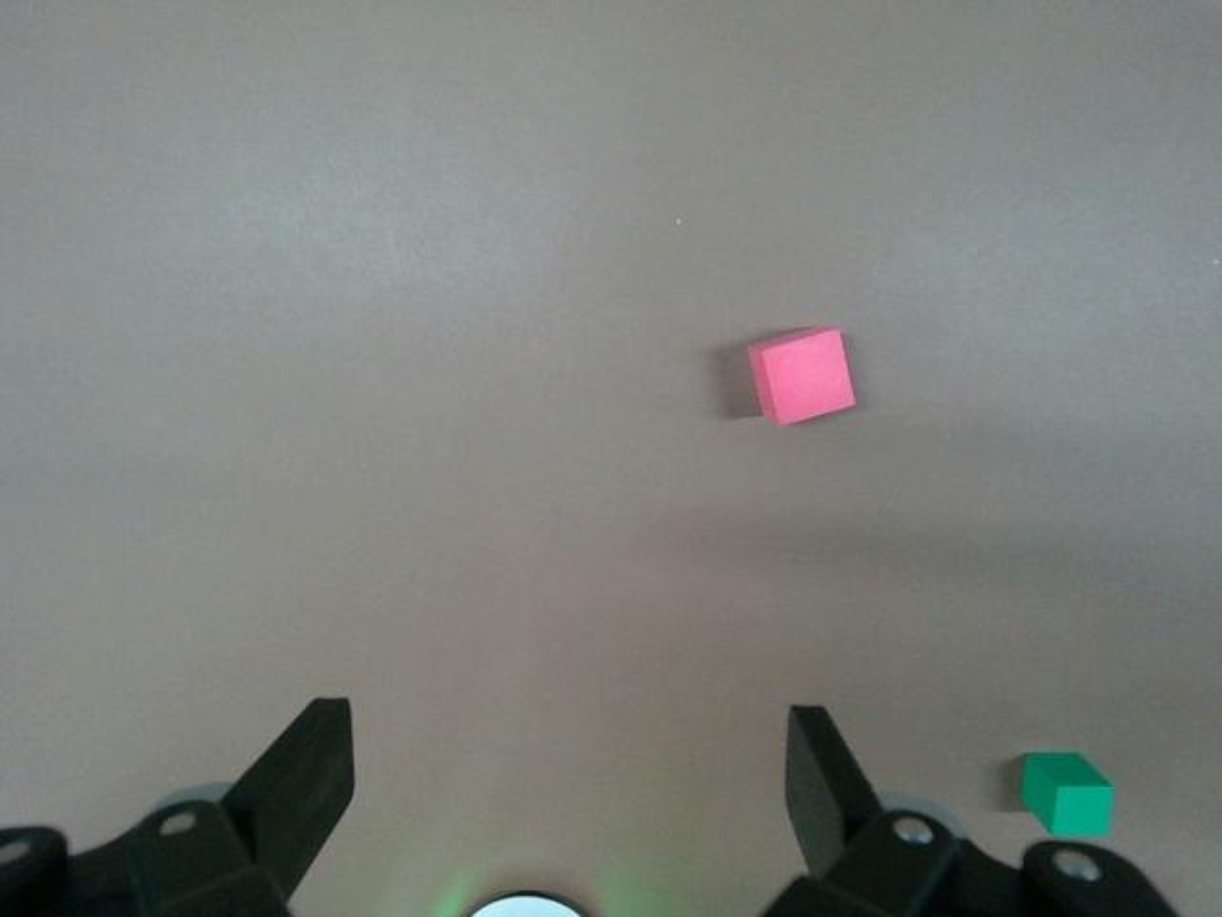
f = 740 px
To grasp the pink cube near (799, 367), the gripper must open about 69 mm.
